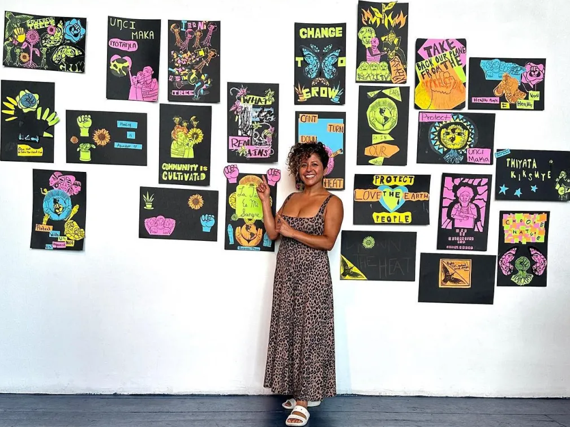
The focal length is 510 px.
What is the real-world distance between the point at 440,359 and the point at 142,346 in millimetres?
1962

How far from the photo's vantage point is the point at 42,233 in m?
3.30

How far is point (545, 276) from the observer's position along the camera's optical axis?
339cm

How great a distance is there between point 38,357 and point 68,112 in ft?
5.25

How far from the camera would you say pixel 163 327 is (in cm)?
334

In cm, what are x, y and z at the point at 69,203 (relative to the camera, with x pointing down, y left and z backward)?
(-6, 140, -330)

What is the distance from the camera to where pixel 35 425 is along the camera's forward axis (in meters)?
2.81

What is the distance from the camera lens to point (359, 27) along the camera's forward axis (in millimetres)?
3293

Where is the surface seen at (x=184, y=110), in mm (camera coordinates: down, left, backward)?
(-670, 649, -3293)

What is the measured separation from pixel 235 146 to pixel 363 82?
3.06 feet

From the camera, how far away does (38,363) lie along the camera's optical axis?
331 cm

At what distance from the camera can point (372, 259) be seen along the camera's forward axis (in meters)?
3.34

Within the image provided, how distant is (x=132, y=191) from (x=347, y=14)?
181cm

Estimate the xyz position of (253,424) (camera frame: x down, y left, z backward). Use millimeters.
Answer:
(1184, 175, -2867)

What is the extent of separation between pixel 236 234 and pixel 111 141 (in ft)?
3.31

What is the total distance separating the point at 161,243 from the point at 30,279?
871 millimetres

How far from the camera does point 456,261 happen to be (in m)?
3.36

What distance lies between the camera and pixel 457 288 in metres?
3.36
